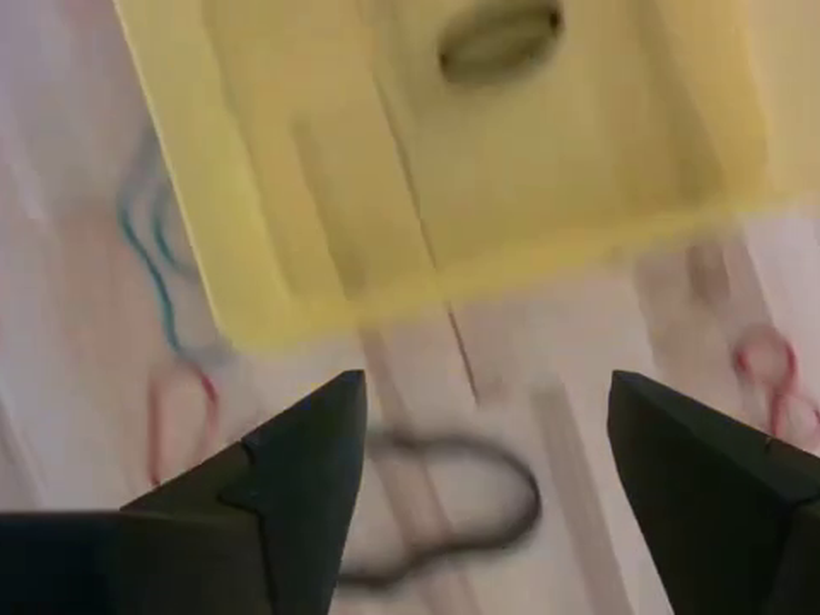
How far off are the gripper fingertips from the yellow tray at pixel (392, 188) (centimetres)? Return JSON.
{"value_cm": 16.7}

